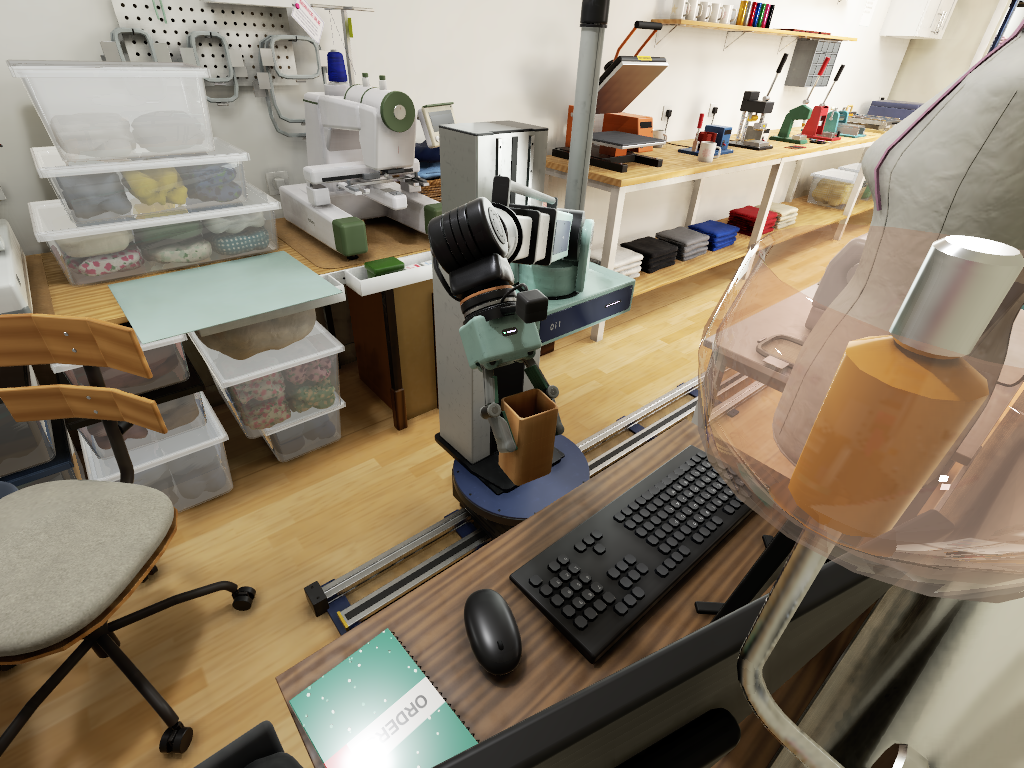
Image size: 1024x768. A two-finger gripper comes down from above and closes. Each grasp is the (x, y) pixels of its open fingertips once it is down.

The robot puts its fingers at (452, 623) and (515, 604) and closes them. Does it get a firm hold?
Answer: Yes

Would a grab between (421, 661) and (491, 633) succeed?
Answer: No

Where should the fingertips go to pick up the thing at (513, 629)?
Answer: [[459, 646], [522, 625]]

